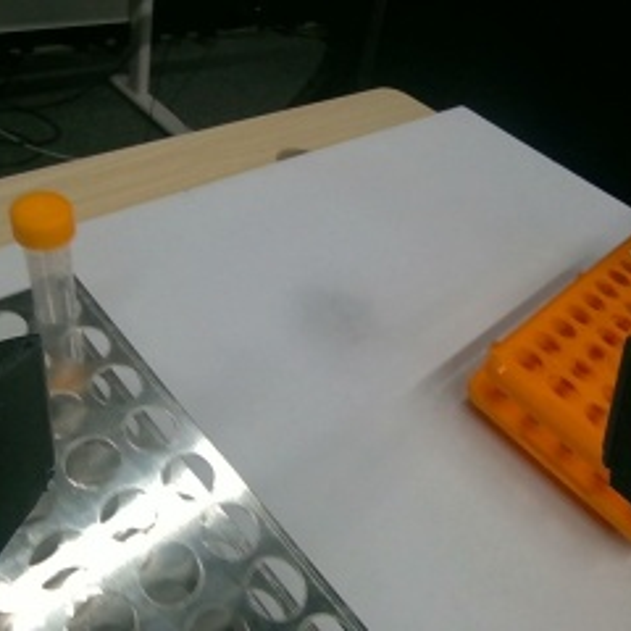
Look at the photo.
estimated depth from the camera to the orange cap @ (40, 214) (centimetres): 19.5
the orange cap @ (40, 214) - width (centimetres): 2.1
